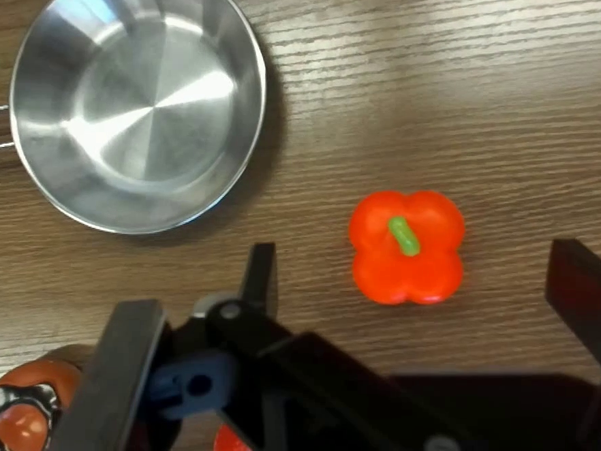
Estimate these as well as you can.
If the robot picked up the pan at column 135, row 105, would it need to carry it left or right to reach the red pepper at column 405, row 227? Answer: right
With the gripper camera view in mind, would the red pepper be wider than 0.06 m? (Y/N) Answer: N
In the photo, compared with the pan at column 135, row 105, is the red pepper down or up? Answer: down
